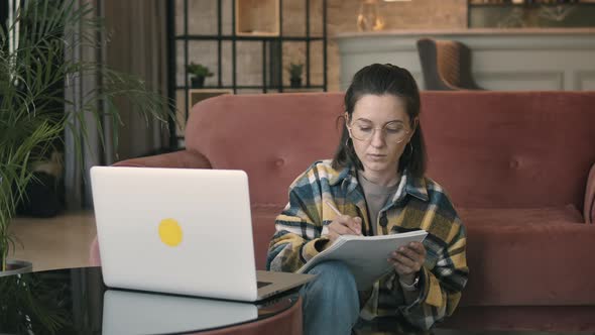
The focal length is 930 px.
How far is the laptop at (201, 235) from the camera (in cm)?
155.4
